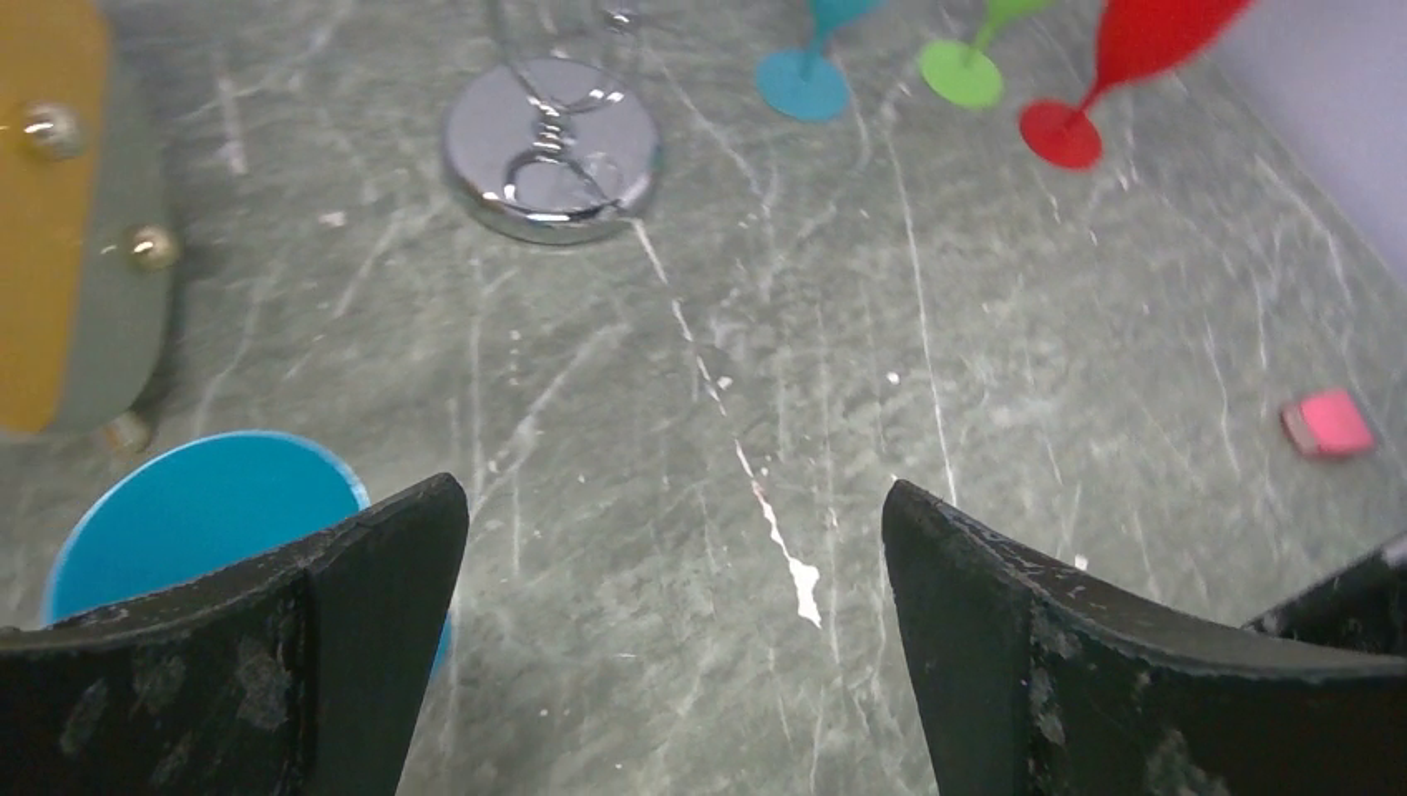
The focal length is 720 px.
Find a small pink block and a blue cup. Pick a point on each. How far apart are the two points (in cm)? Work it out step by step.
Small pink block: at (1326, 427), depth: about 49.1 cm
Blue cup: at (246, 490), depth: about 23.2 cm
Gap across the image: about 58.2 cm
Depth gap = 49.1 - 23.2 = 25.9 cm
Straight-line distance = sqrt(gap across the image^2 + depth gap^2) = sqrt(58.2^2 + 25.9^2) = 63.7 cm
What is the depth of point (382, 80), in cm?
48.6
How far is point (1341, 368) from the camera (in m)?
0.540
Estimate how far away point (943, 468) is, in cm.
44.3
